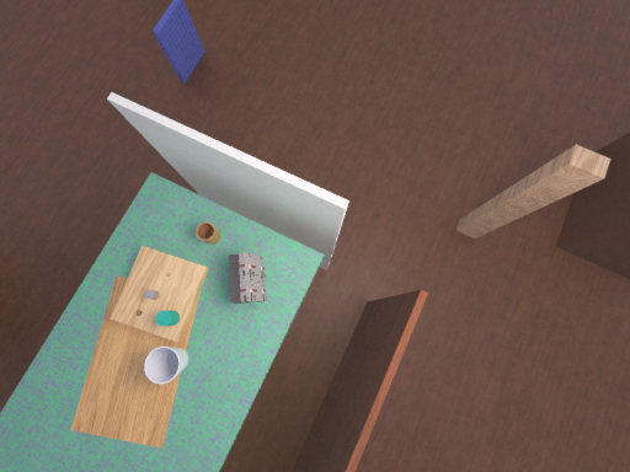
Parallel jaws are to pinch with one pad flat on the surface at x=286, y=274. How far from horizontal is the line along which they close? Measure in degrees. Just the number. 90
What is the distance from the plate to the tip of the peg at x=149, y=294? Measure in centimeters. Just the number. 3
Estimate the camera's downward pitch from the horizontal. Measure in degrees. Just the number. 78
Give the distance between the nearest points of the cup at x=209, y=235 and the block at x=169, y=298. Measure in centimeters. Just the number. 7
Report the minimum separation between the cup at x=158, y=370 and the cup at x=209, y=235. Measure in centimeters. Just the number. 29
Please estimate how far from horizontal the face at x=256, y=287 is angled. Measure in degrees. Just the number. 69
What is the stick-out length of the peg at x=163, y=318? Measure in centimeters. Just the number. 6
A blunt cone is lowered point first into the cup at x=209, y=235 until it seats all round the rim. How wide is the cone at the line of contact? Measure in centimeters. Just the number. 5
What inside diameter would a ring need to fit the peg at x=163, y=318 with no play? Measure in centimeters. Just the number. 4
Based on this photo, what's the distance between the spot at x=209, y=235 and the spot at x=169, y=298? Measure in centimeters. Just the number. 21
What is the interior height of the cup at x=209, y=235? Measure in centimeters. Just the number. 6
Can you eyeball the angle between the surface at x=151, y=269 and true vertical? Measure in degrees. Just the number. 89
